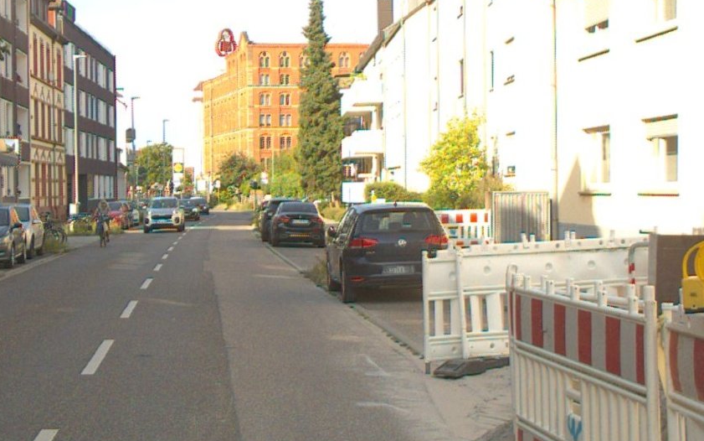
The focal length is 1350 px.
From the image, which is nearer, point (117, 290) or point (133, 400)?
point (133, 400)

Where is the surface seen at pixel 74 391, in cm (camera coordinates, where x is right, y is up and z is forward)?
(-227, -133, 1092)

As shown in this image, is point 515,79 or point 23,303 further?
point 515,79

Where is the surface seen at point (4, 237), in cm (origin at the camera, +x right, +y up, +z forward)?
(-821, -39, 3146)

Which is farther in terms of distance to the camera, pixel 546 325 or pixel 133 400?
pixel 133 400

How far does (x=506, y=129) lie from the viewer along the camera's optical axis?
143 feet

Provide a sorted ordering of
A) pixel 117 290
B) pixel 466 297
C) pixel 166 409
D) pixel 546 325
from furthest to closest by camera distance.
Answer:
pixel 117 290
pixel 466 297
pixel 166 409
pixel 546 325

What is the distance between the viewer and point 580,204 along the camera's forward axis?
29.7 m

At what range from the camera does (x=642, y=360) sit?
6.20 meters

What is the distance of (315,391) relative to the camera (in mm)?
11099

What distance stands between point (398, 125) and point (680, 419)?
204 ft

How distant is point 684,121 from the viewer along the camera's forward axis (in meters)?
23.7

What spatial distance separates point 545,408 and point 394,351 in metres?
6.52

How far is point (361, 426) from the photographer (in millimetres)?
9447

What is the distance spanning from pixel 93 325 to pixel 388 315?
13.0ft

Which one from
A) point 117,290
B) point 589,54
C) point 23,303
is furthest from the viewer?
point 589,54

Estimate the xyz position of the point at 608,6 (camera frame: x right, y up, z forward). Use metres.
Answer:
(5.09, 4.07, 27.47)

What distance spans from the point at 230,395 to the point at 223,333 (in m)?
5.23

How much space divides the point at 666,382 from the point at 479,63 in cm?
4189

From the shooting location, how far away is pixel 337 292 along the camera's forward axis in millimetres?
22567

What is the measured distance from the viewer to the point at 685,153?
23656 mm

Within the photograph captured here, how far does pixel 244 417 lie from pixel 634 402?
4.05 metres

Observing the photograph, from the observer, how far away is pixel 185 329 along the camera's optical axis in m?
16.4
